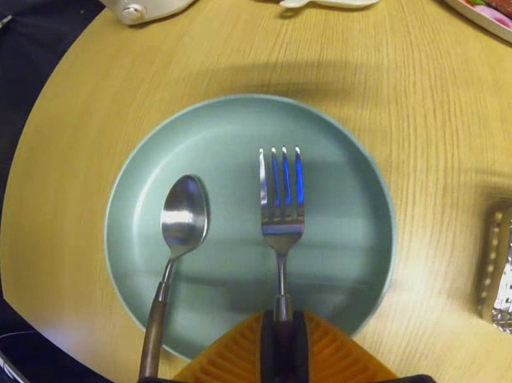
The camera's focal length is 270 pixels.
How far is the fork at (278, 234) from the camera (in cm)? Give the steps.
Physical size ~ 2.5 cm
Edge pixels: (262, 235), (303, 233)
Size in the image = sqrt((303 - 262)**2 + (235 - 233)**2) = 41 px
Distance = focal length * physical size / size in the image = 270 * 2.5 / 41 = 16.5 cm
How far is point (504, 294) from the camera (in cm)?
12.5
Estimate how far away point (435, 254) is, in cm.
16.3
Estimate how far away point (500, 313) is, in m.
0.122
